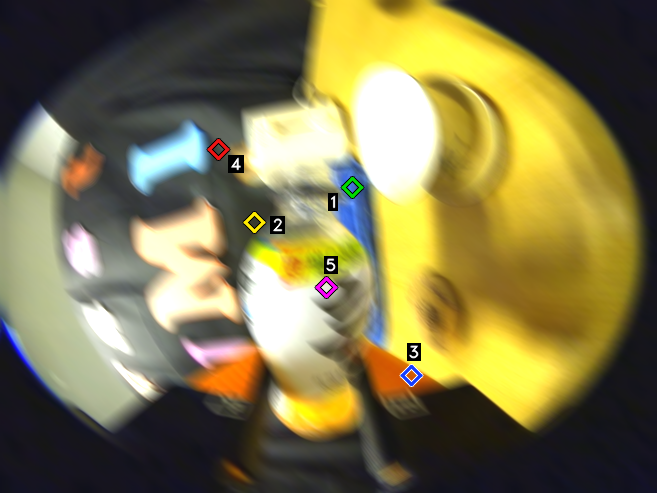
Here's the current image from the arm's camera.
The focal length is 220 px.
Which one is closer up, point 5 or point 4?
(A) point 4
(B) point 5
B
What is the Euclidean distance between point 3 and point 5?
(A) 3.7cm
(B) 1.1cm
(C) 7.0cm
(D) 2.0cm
C
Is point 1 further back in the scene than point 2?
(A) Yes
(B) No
B
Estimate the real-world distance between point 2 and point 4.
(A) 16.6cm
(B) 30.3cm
B
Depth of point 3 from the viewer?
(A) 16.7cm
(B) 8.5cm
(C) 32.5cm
B
